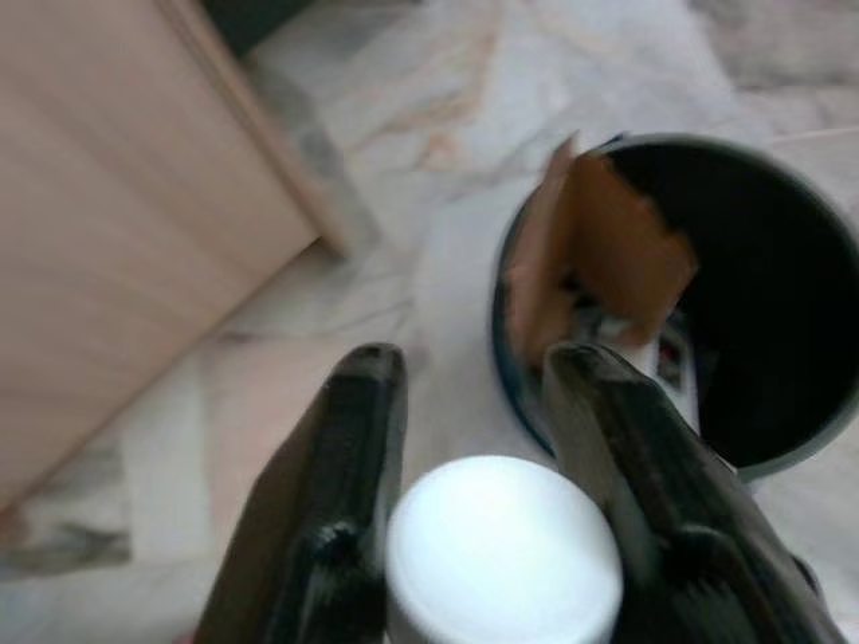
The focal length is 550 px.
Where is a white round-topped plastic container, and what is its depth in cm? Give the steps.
Position in the image: (503, 550)
Opposite edges: (388, 549), (616, 549)
Size in the image = 616 - 388 = 228 px
Actual size ≈ 2.6 cm
Depth = focal length × actual size / size in the image = 550 × 2.6 / 228 = 6.3 cm
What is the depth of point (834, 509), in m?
0.623
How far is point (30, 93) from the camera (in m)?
0.331
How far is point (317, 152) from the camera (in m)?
0.835
